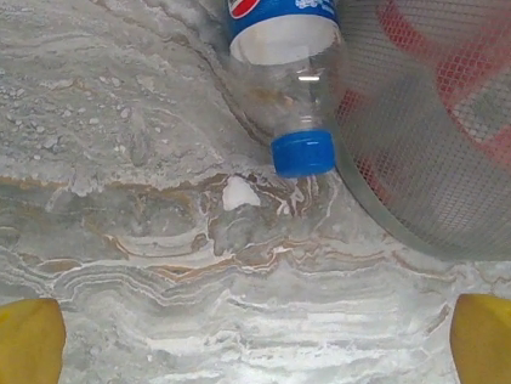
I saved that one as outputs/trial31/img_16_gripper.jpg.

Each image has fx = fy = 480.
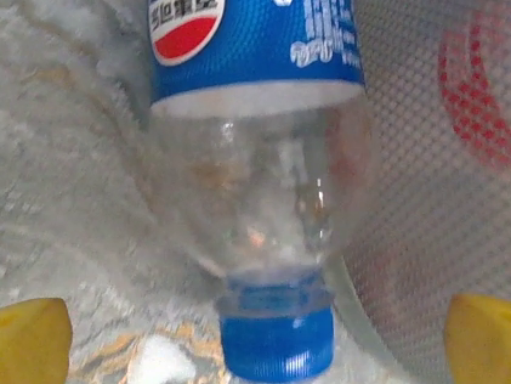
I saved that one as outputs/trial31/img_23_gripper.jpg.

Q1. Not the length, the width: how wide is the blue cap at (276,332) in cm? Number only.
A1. 1.5

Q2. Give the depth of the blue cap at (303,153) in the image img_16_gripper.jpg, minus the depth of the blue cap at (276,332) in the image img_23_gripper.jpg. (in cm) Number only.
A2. 11.9

